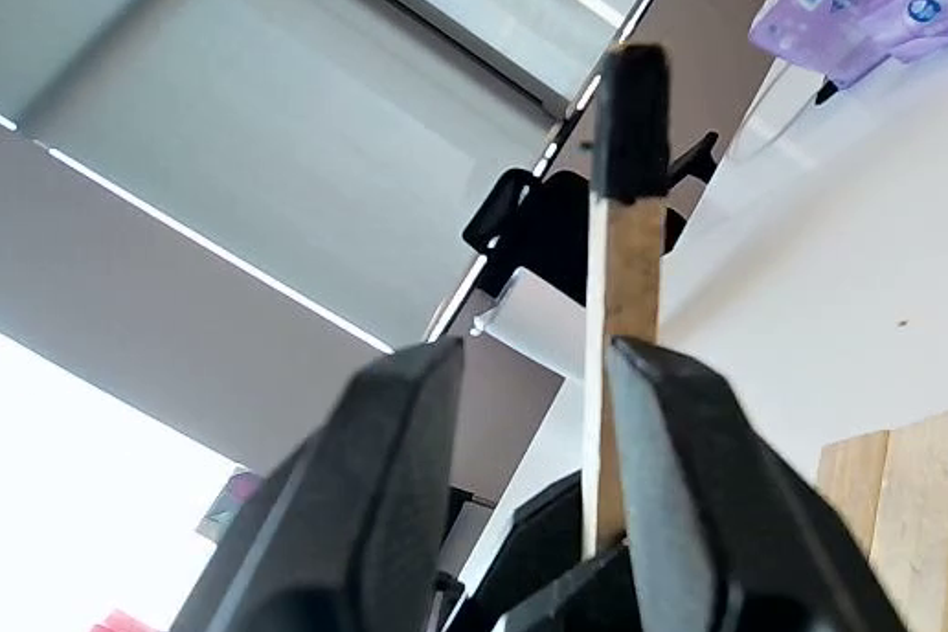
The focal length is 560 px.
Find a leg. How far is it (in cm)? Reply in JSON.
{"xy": [625, 289], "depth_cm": 9.3}
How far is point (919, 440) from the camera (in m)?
0.228
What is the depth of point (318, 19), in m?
1.850
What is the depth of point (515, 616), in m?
0.111
